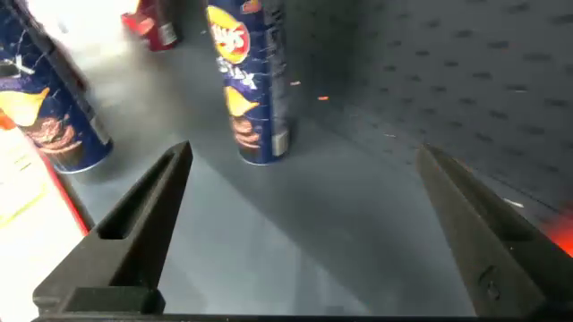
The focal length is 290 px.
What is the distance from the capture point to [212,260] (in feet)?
1.01

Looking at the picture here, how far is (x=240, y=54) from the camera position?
251 mm

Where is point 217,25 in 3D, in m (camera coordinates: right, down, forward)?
(-0.054, -0.109, 0.238)

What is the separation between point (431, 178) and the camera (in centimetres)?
11.1

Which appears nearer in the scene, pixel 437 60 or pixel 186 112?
pixel 437 60

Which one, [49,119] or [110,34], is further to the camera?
[110,34]

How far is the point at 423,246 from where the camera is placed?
0.31 m

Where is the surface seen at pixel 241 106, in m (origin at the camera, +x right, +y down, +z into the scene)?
(-0.043, -0.054, 0.299)

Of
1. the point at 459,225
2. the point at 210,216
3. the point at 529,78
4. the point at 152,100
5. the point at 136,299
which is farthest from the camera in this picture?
the point at 152,100

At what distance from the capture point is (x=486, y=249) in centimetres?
8.0

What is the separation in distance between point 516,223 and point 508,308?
0.076 ft

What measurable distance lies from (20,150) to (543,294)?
532 millimetres

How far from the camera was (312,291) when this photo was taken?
28.6cm

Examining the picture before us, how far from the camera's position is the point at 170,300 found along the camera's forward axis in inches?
11.13

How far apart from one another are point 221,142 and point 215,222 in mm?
124

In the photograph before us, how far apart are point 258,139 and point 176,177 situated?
0.751ft

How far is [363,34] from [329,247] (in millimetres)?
223

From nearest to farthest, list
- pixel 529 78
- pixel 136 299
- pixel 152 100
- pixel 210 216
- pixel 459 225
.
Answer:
1. pixel 136 299
2. pixel 459 225
3. pixel 529 78
4. pixel 210 216
5. pixel 152 100

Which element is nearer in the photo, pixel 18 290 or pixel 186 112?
pixel 18 290

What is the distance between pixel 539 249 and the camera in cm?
7.3

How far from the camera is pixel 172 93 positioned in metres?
0.48

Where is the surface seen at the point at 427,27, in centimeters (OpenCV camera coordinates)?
(12.2, -11.2, 24.5)

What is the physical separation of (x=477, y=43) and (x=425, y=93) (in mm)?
64
